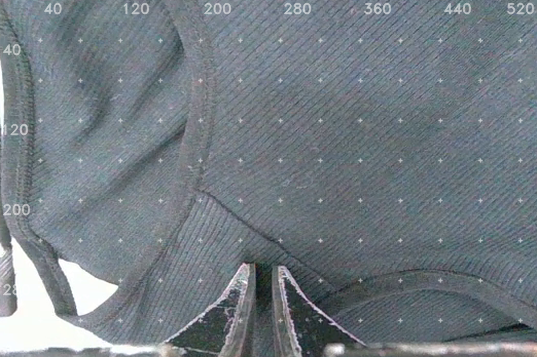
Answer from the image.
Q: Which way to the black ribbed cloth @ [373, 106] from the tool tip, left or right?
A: right
